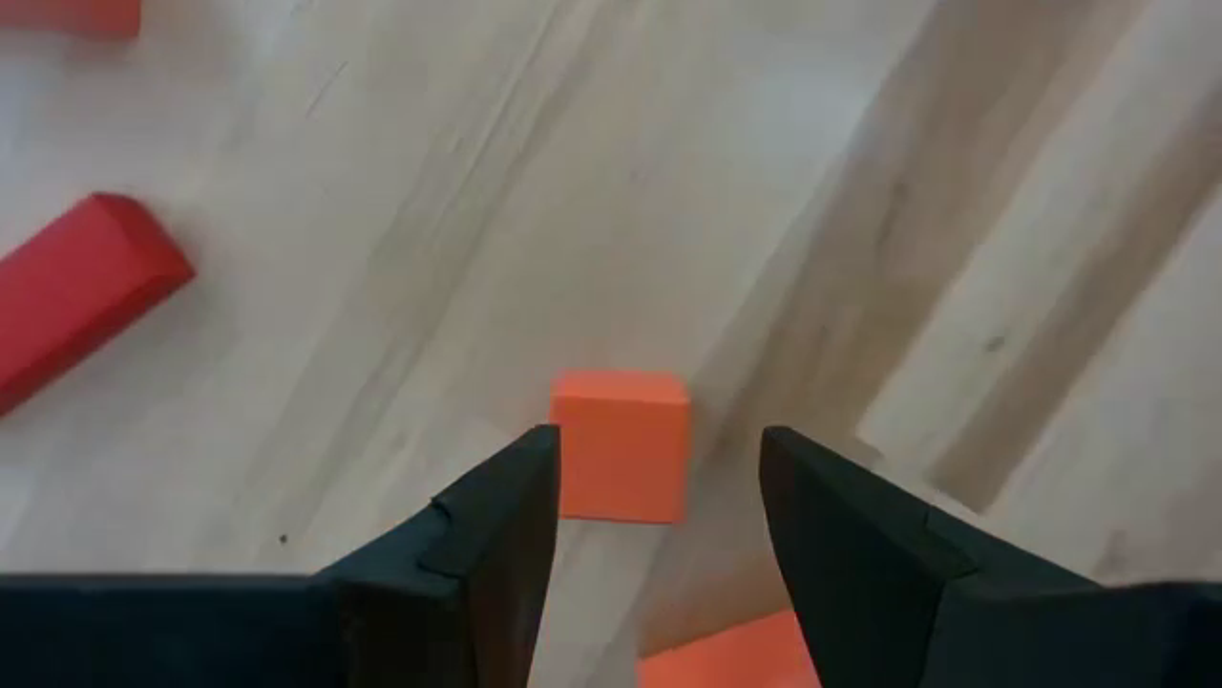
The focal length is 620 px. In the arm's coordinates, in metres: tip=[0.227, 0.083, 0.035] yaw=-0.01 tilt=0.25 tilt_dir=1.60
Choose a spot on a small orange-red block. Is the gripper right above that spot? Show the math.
Small orange-red block: pixel (621, 446)
Where the gripper would land: (665, 431)
Offset right in the image ~ -0.009 m
Offset up in the image ~ -0.003 m
Image right, in the arm's axes = (cos(yaw), sin(yaw)) = (cos(-0.01), sin(-0.01)) = (1.000, -0.010)
Image up, in the arm's axes = (-sin(yaw), cos(yaw)) = (0.010, 1.000)
Move = offset right * image right + offset up * image up = -0.009 * (1.000, -0.010) + (-0.003) * (0.010, 1.000) = (-0.009, -0.003) m
Goal = tip + move = (0.227, 0.083) + (-0.009, -0.003) = (0.218, 0.080) m
Distance to move = sqrt((-0.009)**2 + (-0.003)**2) = 0.009 m
Lined up (within 0.02 m)? 0.009 < 0.02, so yes
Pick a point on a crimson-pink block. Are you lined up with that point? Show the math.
Crimson-pink block: pixel (77, 287)
Where the gripper would land: (665, 431)
Offset right in the image ~ -0.137 m
Offset up in the image ~ 0.031 m
Image right, in the arm's axes = (cos(yaw), sin(yaw)) = (cos(-0.01), sin(-0.01)) = (1.000, -0.010)
Image up, in the arm's axes = (-sin(yaw), cos(yaw)) = (0.010, 1.000)
Move = offset right * image right + offset up * image up = -0.137 * (1.000, -0.010) + 0.031 * (0.010, 1.000) = (-0.137, 0.032) m
Goal = tip + move = (0.227, 0.083) + (-0.137, 0.032) = (0.090, 0.115) m
Distance to move = sqrt((-0.137)**2 + 0.032**2) = 0.141 m
Lined up (within 0.02 m)? 0.141 >= 0.02, so no
